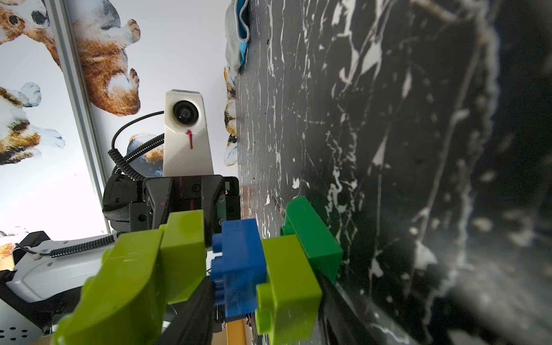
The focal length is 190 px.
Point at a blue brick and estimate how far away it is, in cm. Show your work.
Location: (238, 268)
Edges: (211, 270), (266, 265)
Size in the image = √((266 - 211)² + (270 - 265)²) = 55 px
True size ≈ 2.2 cm
Depth = focal length × true size / size in the image = 190 × 2.2 / 55 = 7.6 cm
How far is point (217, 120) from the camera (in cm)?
62.9
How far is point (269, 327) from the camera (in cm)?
7.5
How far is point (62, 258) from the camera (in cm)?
23.8
